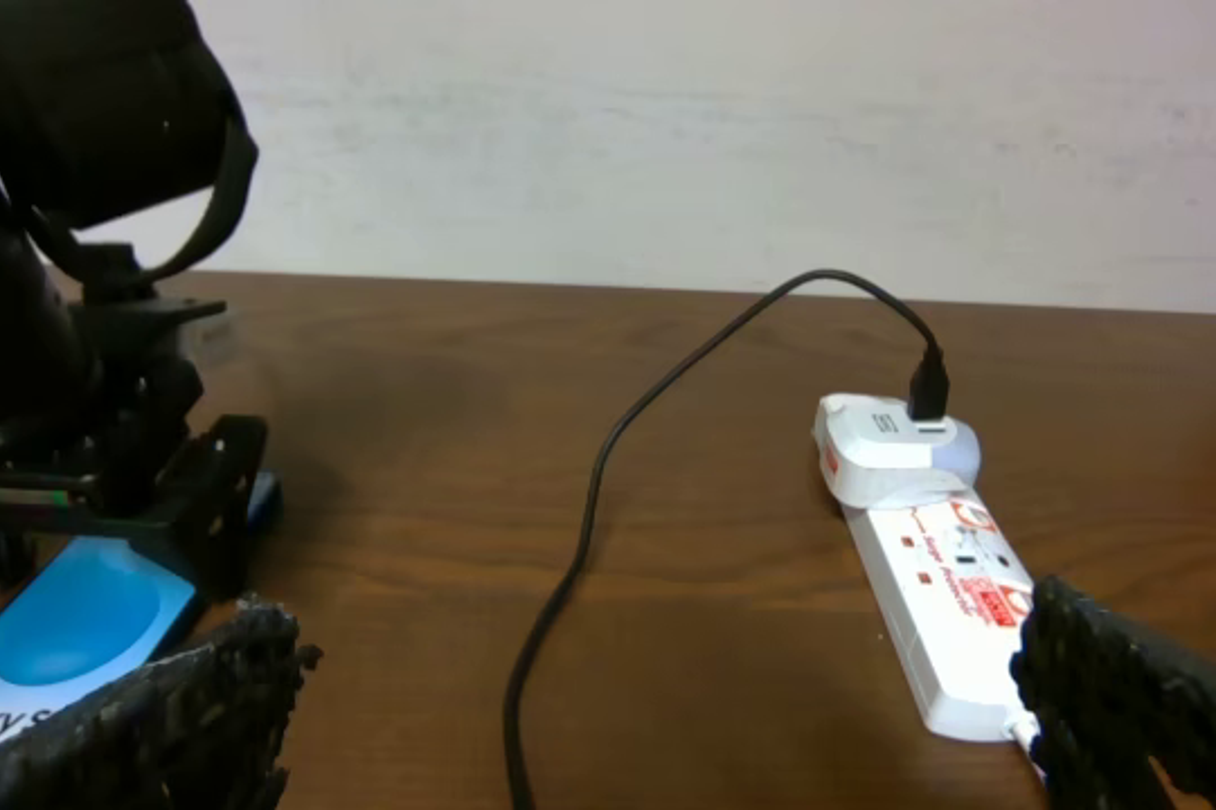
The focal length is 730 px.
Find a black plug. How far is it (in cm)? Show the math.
Location: (931, 379)
Endpoints: (925, 420), (934, 346)
Size in the image = √((934 − 925)² + (420 − 346)²) = 75 px
True size ≈ 3.5 cm
Distance from the camera = focal length × true size ÷ size in the image = 730 × 3.5 ÷ 75 = 34.1 cm
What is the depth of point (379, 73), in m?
0.530
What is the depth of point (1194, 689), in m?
0.067
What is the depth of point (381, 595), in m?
0.316
